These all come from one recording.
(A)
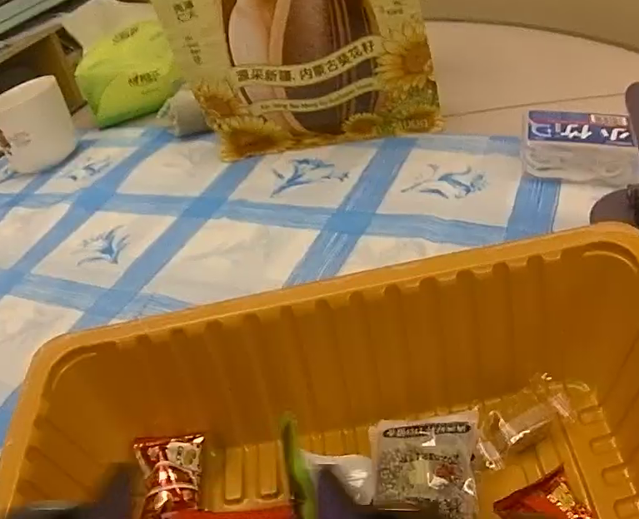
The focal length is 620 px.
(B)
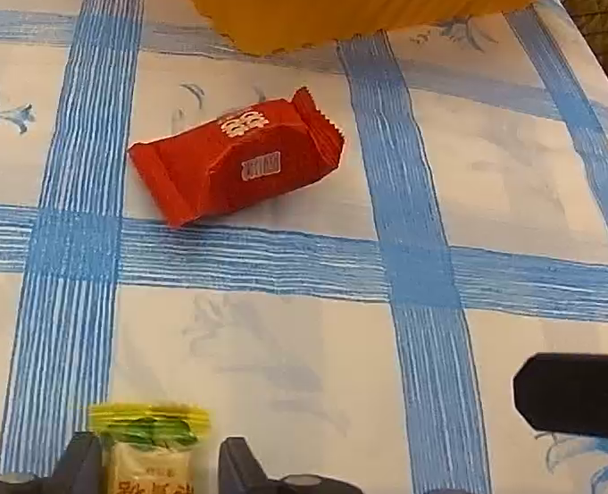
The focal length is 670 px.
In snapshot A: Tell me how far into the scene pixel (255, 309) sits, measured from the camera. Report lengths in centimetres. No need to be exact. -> 26 cm.
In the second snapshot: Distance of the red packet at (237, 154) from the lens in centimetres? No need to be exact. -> 21 cm from the camera.
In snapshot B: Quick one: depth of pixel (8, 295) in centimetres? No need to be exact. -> Depth: 19 cm.
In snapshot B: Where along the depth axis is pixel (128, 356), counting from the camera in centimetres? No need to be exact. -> Pixel (128, 356) sits about 19 cm away.
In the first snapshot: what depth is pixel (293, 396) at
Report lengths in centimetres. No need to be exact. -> Maybe 27 cm.
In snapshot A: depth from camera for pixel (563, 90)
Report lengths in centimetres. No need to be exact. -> Around 54 cm.
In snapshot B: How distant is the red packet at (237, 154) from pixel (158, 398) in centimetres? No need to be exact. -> 8 cm or so.
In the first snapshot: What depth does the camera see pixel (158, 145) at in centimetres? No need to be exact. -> Estimated at 58 cm.
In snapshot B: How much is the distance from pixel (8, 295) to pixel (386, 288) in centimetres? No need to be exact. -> Just about 12 cm.
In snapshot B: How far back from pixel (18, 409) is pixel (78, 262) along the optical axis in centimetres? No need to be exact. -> 3 cm behind.
